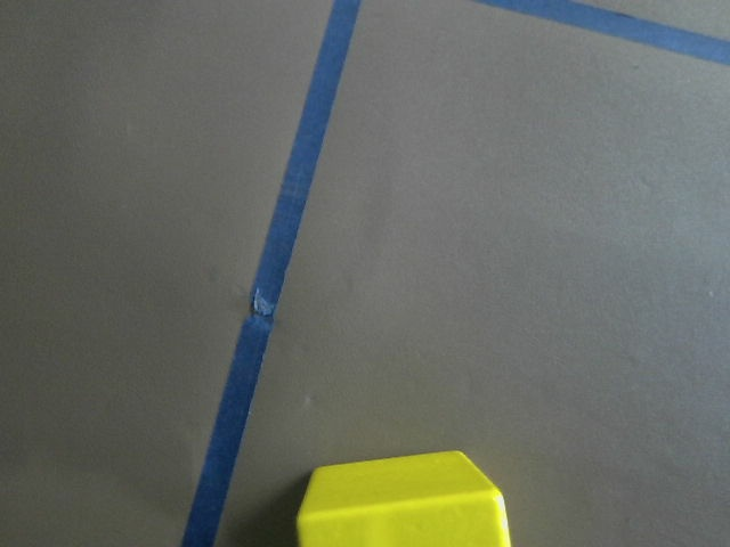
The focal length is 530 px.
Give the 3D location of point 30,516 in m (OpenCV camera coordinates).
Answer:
(-0.106, 0.076, 0.167)

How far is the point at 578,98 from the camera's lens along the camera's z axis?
19.1 cm

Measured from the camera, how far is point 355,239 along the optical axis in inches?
7.16

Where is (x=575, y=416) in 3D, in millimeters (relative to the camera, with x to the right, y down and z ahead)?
(70, 46, 176)

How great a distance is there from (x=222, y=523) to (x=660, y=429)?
0.146 m

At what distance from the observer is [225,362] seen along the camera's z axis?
0.574 feet

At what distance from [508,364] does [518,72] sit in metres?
0.105

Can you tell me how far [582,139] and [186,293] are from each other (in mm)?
148

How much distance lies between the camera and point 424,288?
0.591 ft

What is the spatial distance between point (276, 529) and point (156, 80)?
0.158m

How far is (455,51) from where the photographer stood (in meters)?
0.192

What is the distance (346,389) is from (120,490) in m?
0.078

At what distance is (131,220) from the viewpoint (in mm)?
181

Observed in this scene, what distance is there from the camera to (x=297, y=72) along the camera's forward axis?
190mm

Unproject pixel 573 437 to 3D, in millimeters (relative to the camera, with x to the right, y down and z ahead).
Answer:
(68, 53, 175)

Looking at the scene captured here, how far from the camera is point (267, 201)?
18.3cm

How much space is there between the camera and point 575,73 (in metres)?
0.192

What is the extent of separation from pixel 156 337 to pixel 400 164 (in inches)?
3.99
